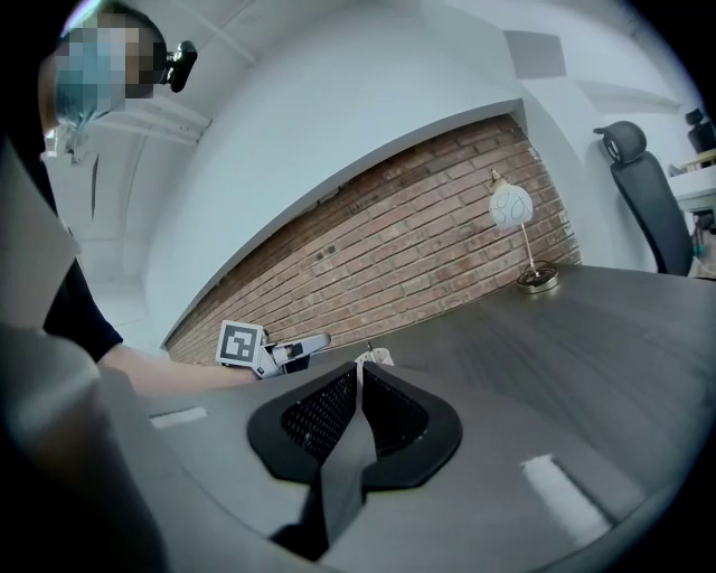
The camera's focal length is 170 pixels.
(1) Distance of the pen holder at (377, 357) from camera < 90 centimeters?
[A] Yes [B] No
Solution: A
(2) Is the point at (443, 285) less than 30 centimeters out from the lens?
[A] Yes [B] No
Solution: B
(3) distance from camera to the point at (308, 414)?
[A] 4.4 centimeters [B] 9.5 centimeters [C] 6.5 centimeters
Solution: C
